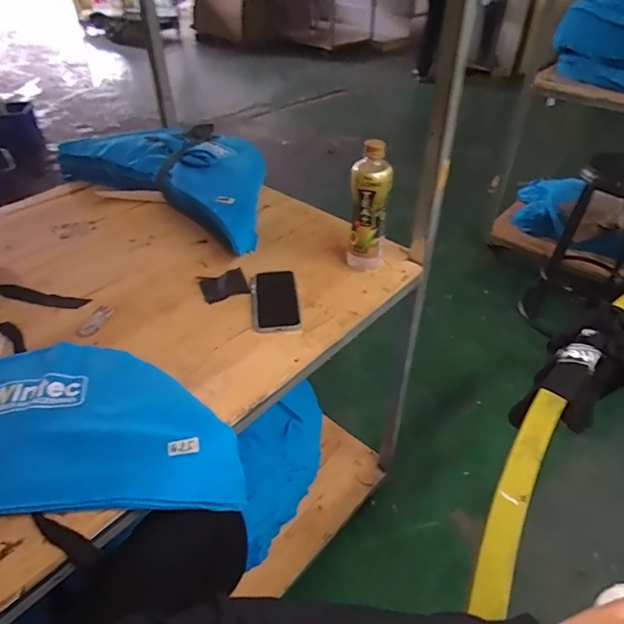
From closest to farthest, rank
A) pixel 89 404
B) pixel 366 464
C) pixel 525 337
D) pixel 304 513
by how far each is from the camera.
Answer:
pixel 89 404 < pixel 304 513 < pixel 366 464 < pixel 525 337

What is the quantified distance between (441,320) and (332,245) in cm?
134.3

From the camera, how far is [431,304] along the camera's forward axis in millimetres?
2132

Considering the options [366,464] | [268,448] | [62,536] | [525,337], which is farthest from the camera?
[525,337]

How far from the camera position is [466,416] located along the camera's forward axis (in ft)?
5.089

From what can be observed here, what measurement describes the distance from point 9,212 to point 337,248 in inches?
26.58

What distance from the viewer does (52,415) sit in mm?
569

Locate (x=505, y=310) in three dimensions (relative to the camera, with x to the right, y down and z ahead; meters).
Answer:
(0.839, -0.005, 2.047)

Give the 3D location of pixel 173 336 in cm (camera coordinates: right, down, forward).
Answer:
(-21.2, 3.7, 72.2)

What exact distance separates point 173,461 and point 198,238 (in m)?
0.492

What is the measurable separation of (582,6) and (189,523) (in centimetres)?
213.4

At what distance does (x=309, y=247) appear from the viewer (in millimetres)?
892

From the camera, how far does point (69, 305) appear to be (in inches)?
30.26

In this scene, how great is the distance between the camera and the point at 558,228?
2.132 metres

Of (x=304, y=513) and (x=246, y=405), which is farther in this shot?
(x=304, y=513)

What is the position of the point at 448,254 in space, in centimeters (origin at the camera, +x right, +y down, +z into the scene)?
(67.3, -28.2, 232.7)

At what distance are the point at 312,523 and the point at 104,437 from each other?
741mm

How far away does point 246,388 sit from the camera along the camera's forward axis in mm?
638

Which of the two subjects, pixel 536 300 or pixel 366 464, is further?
pixel 536 300

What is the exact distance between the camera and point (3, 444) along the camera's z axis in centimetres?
54.1

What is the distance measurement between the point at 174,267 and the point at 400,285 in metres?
0.415

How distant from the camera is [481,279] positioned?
7.027ft

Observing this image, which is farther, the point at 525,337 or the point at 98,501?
the point at 525,337
